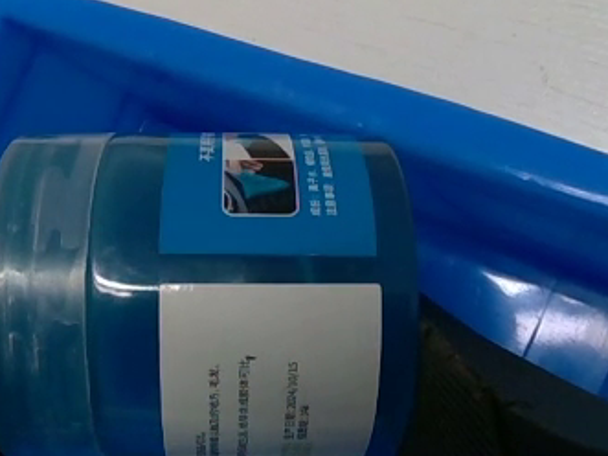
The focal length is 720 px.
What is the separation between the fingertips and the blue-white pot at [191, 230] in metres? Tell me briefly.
The fingertips are 0.044 m from the blue-white pot at [191, 230].

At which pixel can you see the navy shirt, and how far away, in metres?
I'd need a view that shows the navy shirt, and this one doesn't.

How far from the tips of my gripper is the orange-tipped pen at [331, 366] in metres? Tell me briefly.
I can't find the orange-tipped pen in this picture.

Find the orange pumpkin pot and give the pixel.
This image doesn't seem to have an orange pumpkin pot in it.

